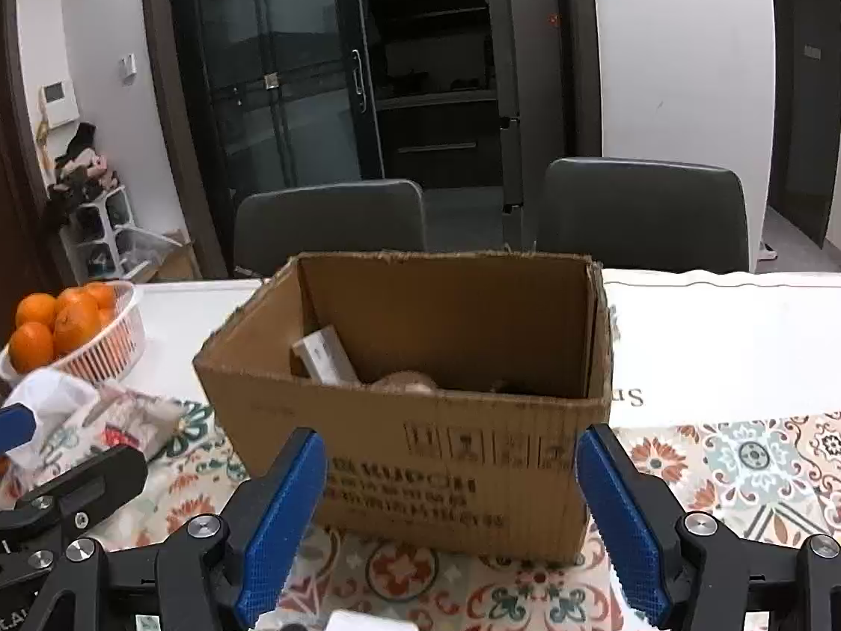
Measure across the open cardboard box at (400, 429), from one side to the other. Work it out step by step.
Real size ≈ 20.2 cm
Edges: (396, 541), (407, 253)
Size in the image = √((407 − 396)² + (541 − 253)²) = 288 px
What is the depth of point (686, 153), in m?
1.218
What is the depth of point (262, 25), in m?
1.288
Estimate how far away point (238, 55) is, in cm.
135.4
